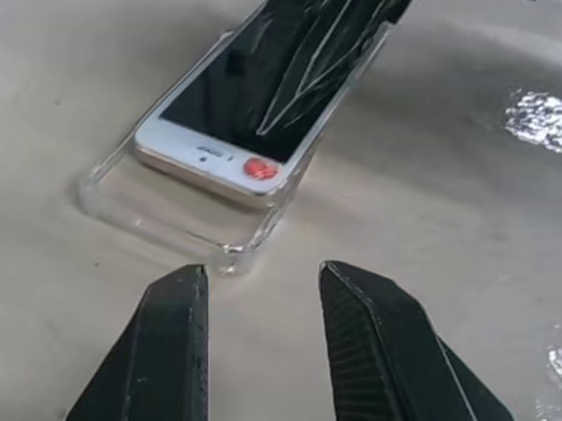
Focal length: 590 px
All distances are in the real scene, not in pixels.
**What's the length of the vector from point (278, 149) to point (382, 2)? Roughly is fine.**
Straight line: 0.06 meters.

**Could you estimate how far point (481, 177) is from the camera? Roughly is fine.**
Roughly 0.24 meters.

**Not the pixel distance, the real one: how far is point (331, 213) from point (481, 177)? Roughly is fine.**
approx 0.07 meters

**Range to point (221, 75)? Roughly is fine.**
I'd say 0.21 meters.

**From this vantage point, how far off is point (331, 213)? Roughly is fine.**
Point (331, 213) sits about 0.20 meters away.

